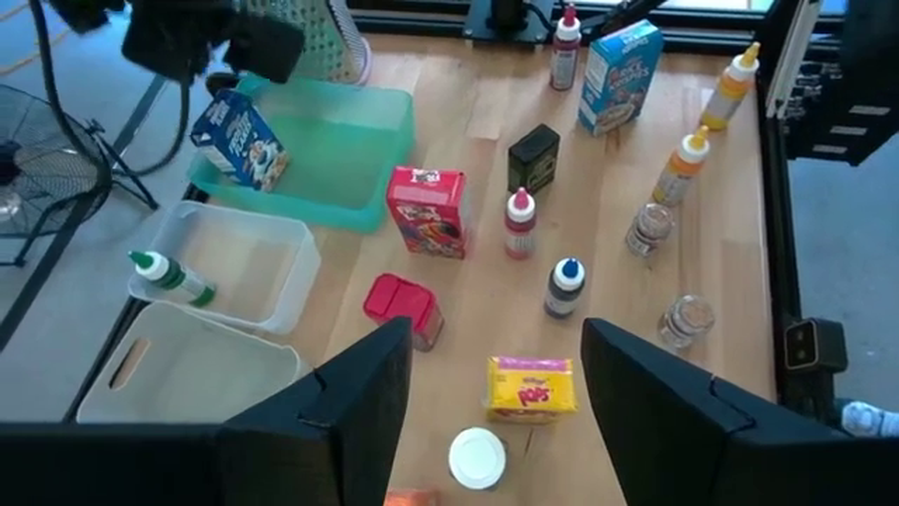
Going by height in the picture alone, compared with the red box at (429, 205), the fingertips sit lower.
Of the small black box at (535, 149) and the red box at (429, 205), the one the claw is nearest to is the red box.
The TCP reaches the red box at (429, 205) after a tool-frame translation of 3.6 centimetres to the left, 5.0 centimetres down and 34.5 centimetres forward.
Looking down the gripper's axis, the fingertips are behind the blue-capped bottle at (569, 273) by 29.3 centimetres.
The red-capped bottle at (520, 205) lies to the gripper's right.
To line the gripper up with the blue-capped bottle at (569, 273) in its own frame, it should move 9.5 centimetres to the right and 10.1 centimetres down.
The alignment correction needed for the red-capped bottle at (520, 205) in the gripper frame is 5.5 centimetres to the right and 5.2 centimetres down.
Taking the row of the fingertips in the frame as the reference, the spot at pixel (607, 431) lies below it.
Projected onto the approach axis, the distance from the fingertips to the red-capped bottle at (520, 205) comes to 35.0 centimetres.
